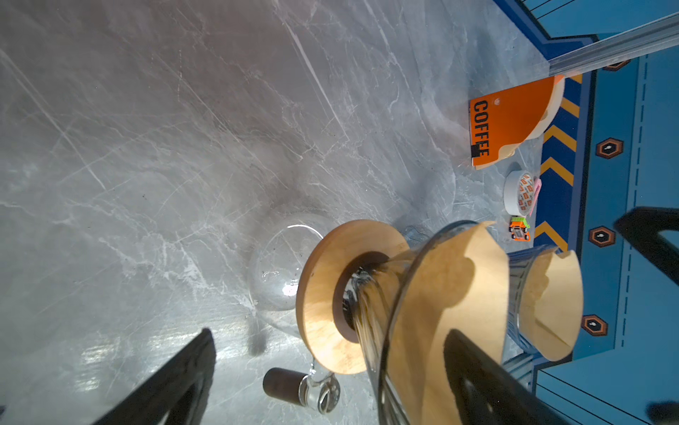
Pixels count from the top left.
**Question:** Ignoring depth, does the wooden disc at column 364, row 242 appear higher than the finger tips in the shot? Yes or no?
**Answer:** Yes.

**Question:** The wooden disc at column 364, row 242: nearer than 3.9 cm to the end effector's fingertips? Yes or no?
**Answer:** No.

